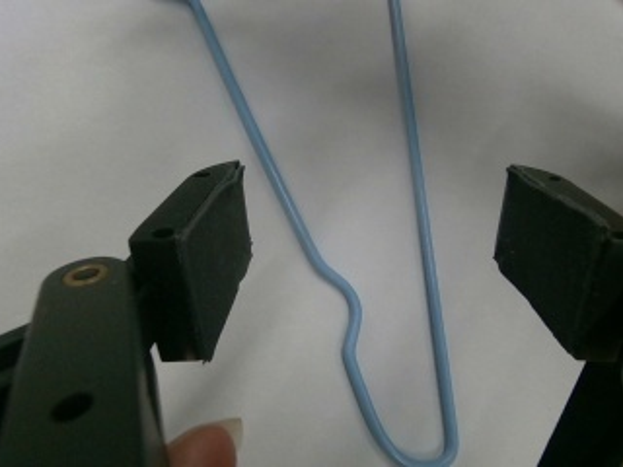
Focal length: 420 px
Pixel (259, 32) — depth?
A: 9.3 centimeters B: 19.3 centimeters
B: 19.3 centimeters
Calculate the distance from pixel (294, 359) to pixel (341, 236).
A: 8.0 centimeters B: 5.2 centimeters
B: 5.2 centimeters
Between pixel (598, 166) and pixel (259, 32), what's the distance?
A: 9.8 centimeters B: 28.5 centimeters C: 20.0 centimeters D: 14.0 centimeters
C: 20.0 centimeters
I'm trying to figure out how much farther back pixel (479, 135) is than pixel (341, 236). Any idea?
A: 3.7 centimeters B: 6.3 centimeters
A: 3.7 centimeters
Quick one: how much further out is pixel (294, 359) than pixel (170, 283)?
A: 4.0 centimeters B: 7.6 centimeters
B: 7.6 centimeters
